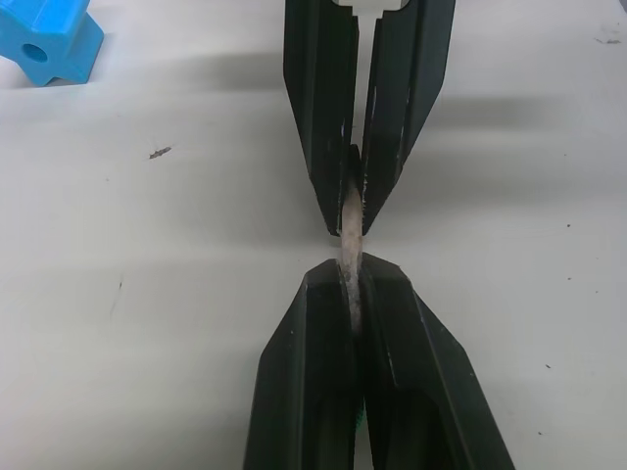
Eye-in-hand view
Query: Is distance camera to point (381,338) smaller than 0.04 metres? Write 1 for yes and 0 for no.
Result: 0
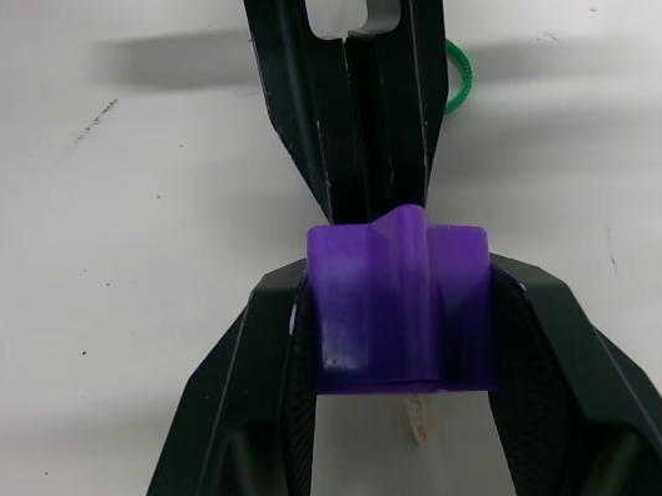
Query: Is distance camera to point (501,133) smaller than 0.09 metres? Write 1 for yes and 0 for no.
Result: 0
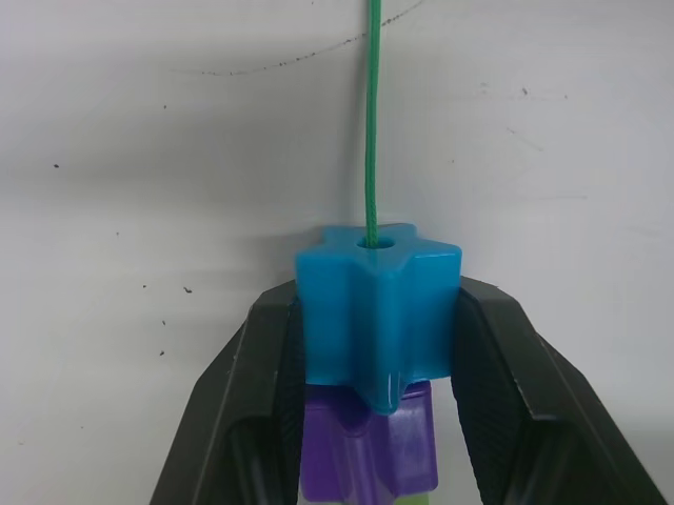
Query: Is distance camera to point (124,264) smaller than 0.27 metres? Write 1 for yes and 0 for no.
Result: 1
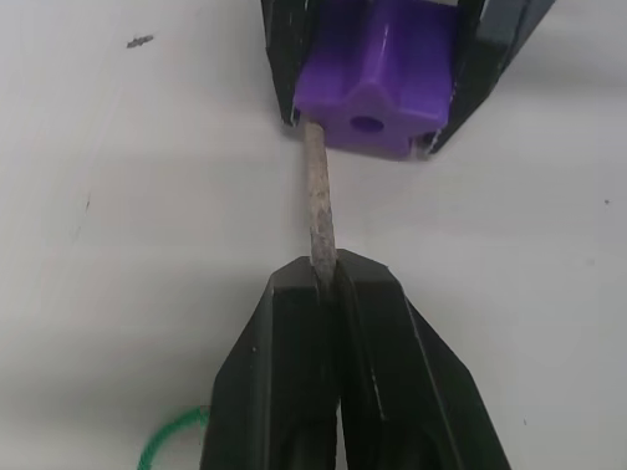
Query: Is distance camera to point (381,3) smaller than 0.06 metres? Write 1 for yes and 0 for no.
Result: 0
